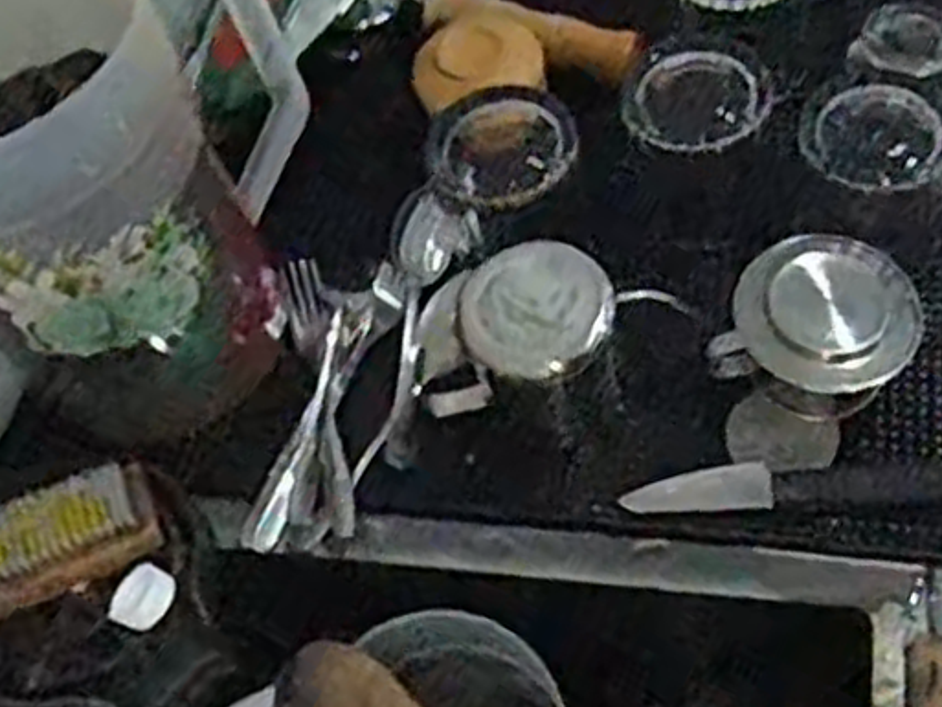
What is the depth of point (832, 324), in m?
0.573
